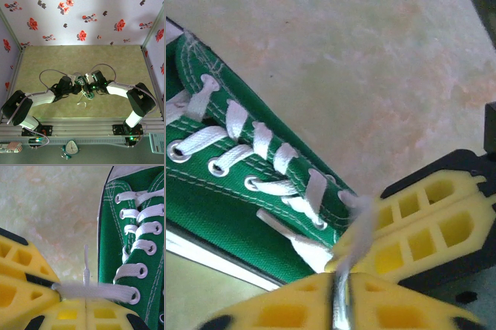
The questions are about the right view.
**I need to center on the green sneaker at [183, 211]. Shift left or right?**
It's left for the green sneaker at [183, 211].

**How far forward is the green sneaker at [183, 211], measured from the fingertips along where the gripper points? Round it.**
3 cm along the approach axis.

